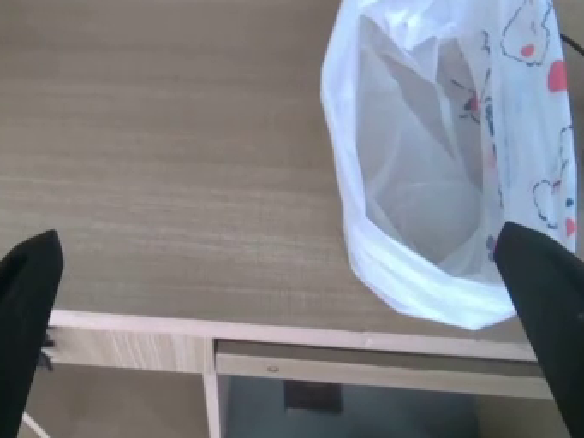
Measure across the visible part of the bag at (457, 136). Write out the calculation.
True span ≈ 16.6 cm
Edges: (334, 152), (570, 122)
Apparent span = √((570 - 334)² + (152 - 122)²) = 238 px
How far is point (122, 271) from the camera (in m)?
0.455
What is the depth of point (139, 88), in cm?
57.4
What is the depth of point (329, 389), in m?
1.140
